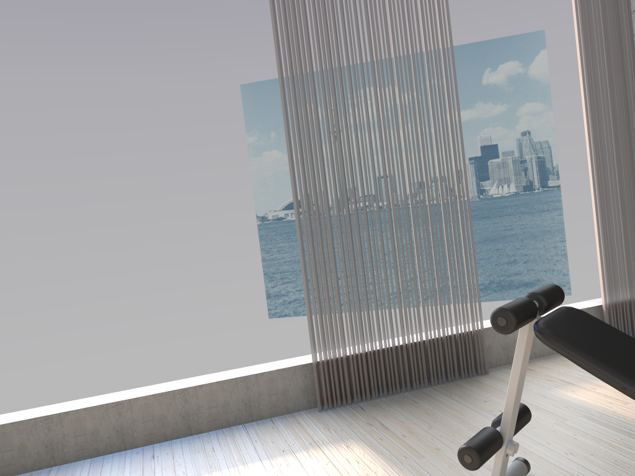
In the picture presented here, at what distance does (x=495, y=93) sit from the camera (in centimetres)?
3084

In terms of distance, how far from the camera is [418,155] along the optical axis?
10.6 feet

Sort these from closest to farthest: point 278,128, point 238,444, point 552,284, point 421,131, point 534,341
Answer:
point 552,284
point 238,444
point 421,131
point 534,341
point 278,128

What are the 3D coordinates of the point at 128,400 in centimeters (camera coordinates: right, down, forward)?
(-98, 84, 284)

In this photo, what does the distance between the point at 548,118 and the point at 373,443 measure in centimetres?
3134

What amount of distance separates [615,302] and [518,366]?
2.31 metres

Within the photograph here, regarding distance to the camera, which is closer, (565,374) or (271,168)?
(565,374)

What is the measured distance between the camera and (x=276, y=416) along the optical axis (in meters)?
3.06

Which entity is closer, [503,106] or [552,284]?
[552,284]

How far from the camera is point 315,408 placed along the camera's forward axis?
3130mm

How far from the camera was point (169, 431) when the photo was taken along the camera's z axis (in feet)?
9.51

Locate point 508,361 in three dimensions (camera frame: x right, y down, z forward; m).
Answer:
(1.22, 0.79, 3.51)

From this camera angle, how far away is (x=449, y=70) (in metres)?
3.29

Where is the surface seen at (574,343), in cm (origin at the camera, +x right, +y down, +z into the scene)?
(73, 30, 157)

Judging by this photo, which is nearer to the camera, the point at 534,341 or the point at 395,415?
the point at 395,415

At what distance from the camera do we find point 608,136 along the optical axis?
3.64 meters

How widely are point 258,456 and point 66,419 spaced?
39.5 inches

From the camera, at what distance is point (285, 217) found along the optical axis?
3398 centimetres

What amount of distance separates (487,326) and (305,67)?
1.95 m

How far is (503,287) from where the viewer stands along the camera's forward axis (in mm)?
31386

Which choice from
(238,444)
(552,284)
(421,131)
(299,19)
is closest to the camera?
(552,284)

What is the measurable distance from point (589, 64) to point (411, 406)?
8.17 feet

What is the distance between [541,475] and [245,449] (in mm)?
1336
